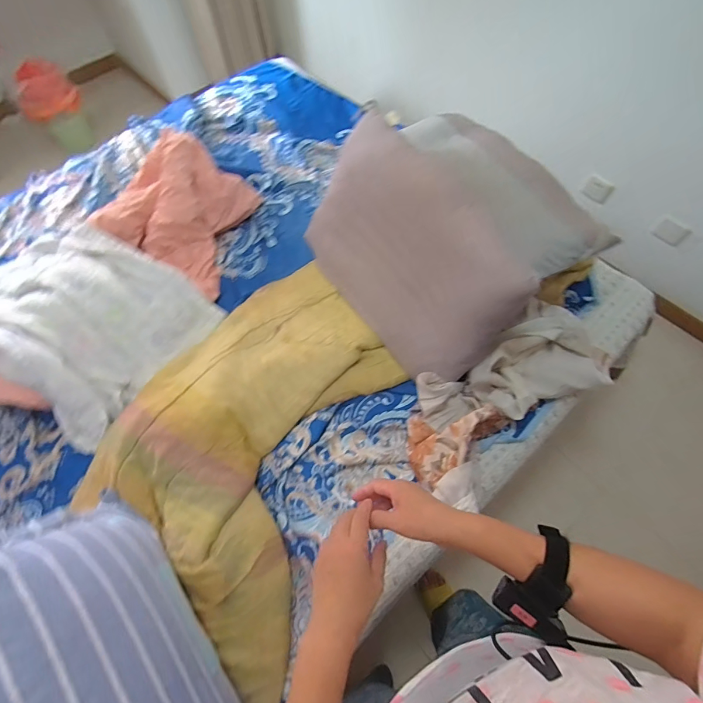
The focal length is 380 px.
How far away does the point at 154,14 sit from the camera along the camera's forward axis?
201.9 centimetres

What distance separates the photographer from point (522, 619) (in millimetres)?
397

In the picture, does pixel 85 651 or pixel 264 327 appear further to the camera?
pixel 264 327

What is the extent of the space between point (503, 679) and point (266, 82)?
2002mm

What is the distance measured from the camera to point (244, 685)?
2.333 ft

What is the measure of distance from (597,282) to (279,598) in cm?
116.8

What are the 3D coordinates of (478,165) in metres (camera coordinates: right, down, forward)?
(0.338, -0.497, 1.011)

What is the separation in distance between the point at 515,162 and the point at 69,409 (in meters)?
1.280

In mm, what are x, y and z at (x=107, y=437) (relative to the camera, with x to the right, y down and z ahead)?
(-575, 202, 892)

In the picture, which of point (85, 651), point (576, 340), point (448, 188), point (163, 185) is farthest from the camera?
point (163, 185)

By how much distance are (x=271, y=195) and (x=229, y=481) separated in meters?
0.969

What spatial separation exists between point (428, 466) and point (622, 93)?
1.306 meters

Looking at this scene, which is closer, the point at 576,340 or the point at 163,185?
the point at 576,340

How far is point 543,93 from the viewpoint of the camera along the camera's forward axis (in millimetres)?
1495

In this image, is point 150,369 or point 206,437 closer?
point 206,437

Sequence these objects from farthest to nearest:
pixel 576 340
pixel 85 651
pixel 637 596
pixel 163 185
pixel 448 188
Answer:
1. pixel 163 185
2. pixel 576 340
3. pixel 448 188
4. pixel 85 651
5. pixel 637 596

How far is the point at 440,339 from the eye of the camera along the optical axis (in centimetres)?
88.8

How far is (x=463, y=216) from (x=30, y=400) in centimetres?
113.3

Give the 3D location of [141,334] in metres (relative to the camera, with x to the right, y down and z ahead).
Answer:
(-0.556, -0.046, 1.004)

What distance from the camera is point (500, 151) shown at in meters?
1.007

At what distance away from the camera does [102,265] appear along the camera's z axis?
1036 mm

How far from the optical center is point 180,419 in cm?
87.2

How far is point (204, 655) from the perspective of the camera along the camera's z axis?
2.156 ft
